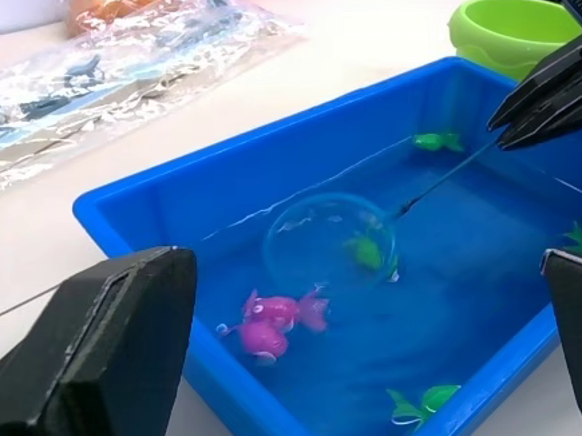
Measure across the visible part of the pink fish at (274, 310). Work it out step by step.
Actual size ≈ 4.0 cm
Edge pixels: (244, 309), (324, 313)
Size in the image = √((324 - 244)² + (313 - 309)²) = 80 px
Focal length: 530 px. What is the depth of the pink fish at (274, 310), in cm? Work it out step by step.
Depth = focal length × actual size / size in the image = 530 × 4.0 / 80 = 26.5 cm
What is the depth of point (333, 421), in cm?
23.1
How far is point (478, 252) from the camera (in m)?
0.310
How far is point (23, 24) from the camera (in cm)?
51.2
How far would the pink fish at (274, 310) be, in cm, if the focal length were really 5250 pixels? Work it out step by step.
Depth = focal length × actual size / size in the image = 5250 × 4.0 / 80 = 262.5 cm
